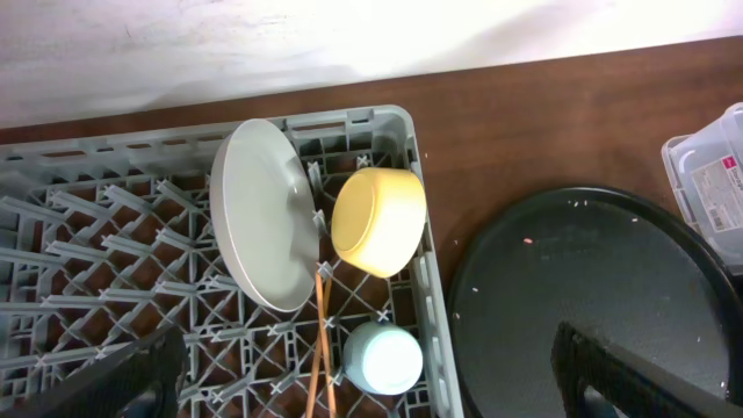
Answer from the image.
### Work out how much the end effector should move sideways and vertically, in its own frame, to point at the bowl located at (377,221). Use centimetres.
0.5 centimetres to the right, 9.0 centimetres down

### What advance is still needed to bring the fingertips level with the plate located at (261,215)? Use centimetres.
27.1 centimetres

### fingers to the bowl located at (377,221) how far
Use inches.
10.0 inches

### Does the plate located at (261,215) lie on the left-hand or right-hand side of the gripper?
Left

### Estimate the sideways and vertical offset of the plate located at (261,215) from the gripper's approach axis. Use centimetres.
11.2 centimetres to the left, 10.2 centimetres down

